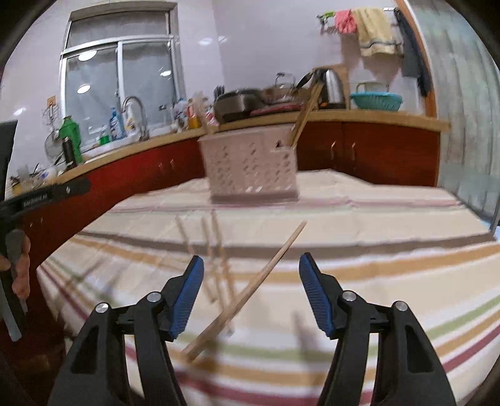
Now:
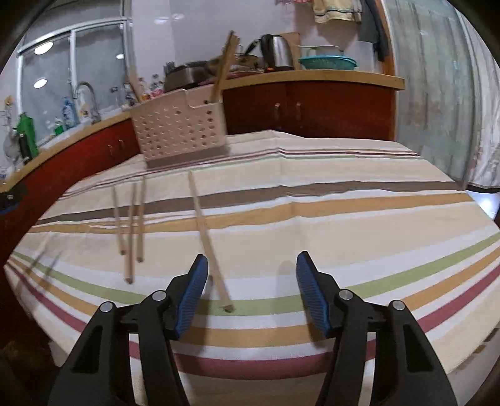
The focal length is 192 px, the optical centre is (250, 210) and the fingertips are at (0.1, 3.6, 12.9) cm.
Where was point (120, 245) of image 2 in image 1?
[206, 291]
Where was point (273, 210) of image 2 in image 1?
[357, 269]
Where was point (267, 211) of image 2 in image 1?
[352, 270]
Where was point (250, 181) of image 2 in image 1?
[329, 235]
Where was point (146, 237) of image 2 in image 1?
[236, 287]
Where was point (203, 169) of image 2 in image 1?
[279, 215]
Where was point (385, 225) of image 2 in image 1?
[439, 283]
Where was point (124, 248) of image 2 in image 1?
[213, 296]
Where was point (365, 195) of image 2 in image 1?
[426, 255]
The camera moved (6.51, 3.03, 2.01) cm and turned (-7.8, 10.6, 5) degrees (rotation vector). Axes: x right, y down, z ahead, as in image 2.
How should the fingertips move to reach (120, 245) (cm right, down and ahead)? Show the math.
In image 1: (206, 291)
Lens distortion: too large to triangulate
Depth by eye ≈ 17.4 cm
Right of the camera ≈ -14.5 cm
Down from the camera ≈ 3.8 cm
Offset = (right, down, depth) - fingertips = (-14.5, 3.8, 17.4) - (0.1, 3.6, 12.9) = (-14.6, 0.2, 4.5) cm
Between the fingers? no
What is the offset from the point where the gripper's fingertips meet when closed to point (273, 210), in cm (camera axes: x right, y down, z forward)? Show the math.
In image 1: (357, 269)
Lens distortion: too large to triangulate
Depth by eye ≈ 18.9 cm
Right of the camera = (x - centre x) · depth / focal length = (273 - 250) · 18.9 / 192 = 2.3 cm
Down from the camera = (y - centre y) · depth / focal length = (210 - 210) · 18.9 / 192 = 0.0 cm
Offset = (right, down, depth) - fingertips = (2.3, 0.0, 18.9) - (0.1, 3.6, 12.9) = (2.2, -3.6, 6.0) cm
Between the fingers? no
